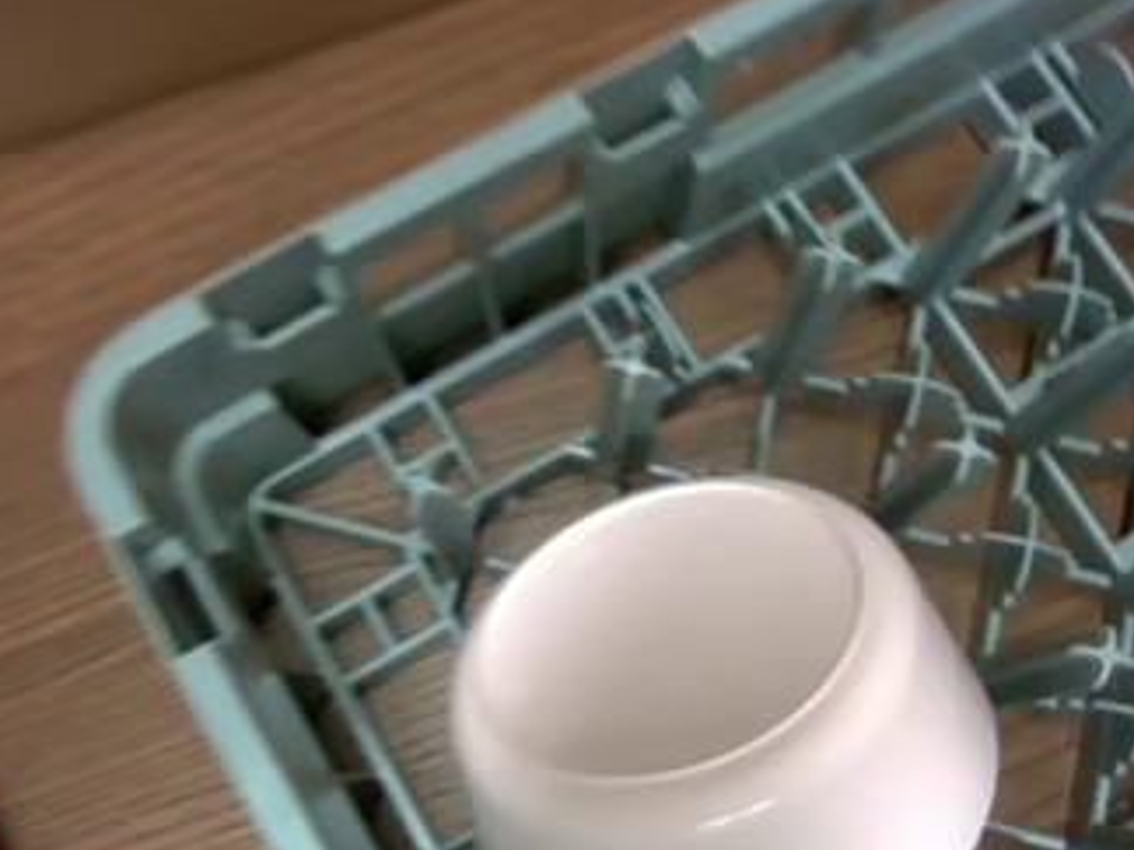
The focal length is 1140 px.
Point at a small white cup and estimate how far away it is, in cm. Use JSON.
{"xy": [729, 722], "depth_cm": 21.2}
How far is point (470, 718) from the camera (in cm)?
22.7
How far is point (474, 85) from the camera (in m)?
0.362
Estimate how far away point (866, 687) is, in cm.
20.3
